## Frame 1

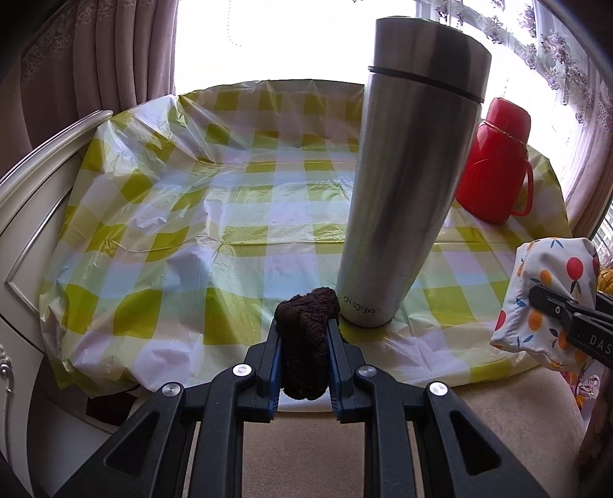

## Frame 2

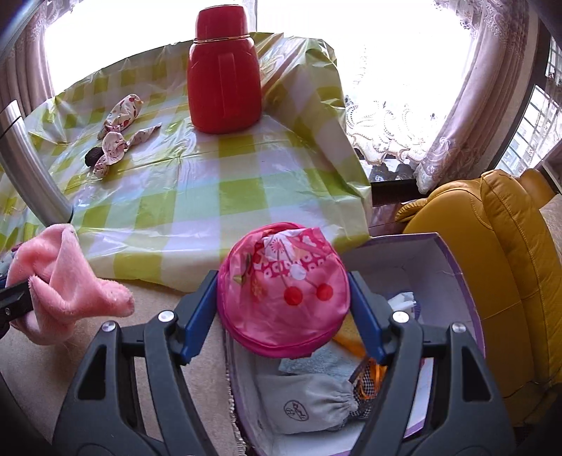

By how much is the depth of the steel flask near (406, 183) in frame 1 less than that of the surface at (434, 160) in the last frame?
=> 79.1 cm
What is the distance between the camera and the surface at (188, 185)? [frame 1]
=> 37.3 cm
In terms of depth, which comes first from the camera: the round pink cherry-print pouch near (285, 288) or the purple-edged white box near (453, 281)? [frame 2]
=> The round pink cherry-print pouch
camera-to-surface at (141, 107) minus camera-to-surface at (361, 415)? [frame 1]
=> 23.7 cm
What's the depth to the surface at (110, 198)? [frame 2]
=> 24.3 cm
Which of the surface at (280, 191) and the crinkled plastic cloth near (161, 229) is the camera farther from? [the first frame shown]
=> The surface at (280, 191)
